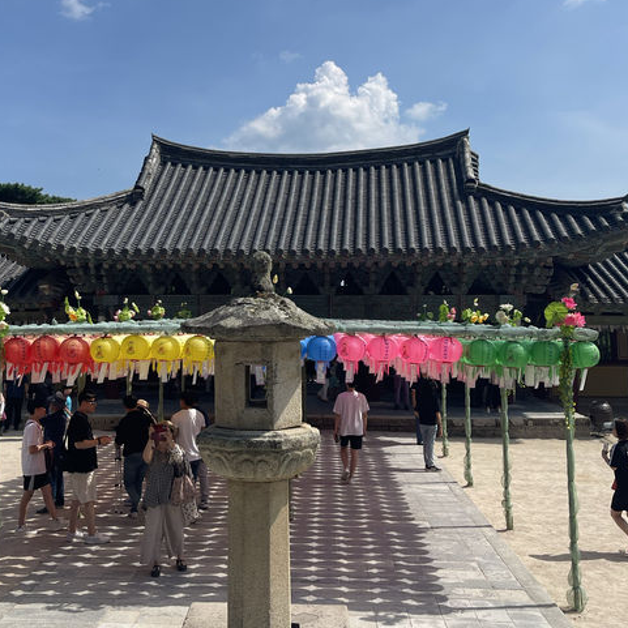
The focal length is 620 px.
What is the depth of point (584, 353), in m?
7.12
